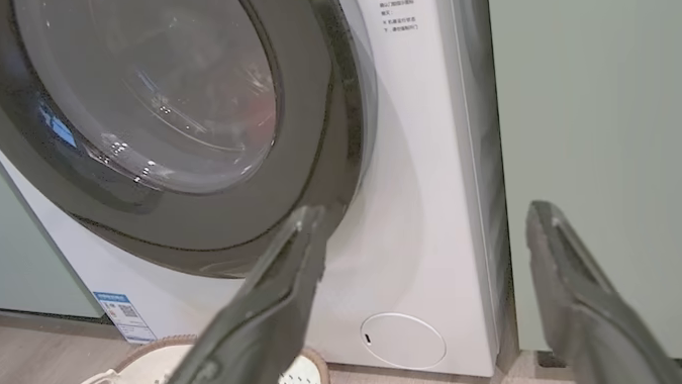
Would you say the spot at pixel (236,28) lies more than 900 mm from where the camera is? no
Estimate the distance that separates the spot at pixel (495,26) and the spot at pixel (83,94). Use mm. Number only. 464
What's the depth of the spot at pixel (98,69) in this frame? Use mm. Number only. 566
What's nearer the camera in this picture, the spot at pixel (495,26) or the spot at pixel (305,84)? spot at pixel (495,26)
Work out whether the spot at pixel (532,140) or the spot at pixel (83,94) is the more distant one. spot at pixel (83,94)
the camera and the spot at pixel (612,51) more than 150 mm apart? yes
